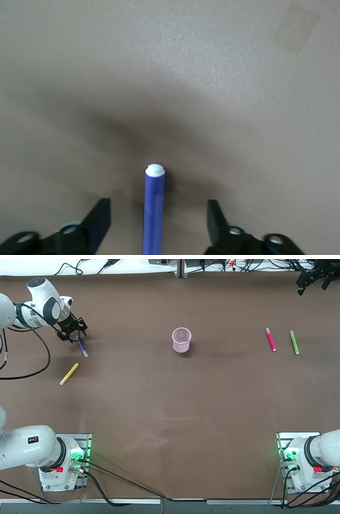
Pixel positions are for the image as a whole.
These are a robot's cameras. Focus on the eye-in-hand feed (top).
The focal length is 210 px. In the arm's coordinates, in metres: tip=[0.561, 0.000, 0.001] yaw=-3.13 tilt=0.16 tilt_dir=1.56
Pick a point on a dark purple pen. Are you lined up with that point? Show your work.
Dark purple pen: pixel (154, 209)
Where the gripper would land: (158, 207)
Offset right in the picture ~ -0.003 m
Offset up in the picture ~ 0.004 m
Picture right, in the arm's axes = (cos(yaw), sin(yaw)) = (cos(-3.13), sin(-3.13)) = (-1.000, -0.012)
Picture up, in the arm's axes = (-sin(yaw), cos(yaw)) = (0.012, -1.000)
Move = offset right * picture right + offset up * picture up = -0.003 * (-1.000, -0.012) + 0.004 * (0.012, -1.000) = (0.003, -0.004) m
New position = tip + move = (0.561, 0.000) + (0.003, -0.004) = (0.564, -0.004) m
Length of the move = sqrt(0.003**2 + (-0.004)**2) = 0.005 m
Lined up (within 0.02 m)? 0.005 < 0.02, so yes
